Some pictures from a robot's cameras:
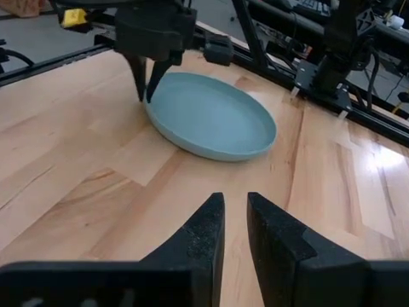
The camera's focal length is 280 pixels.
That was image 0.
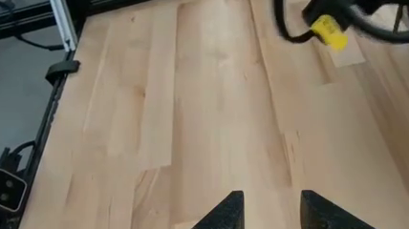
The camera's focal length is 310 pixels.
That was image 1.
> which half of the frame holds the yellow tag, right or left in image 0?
left
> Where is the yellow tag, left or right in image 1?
right
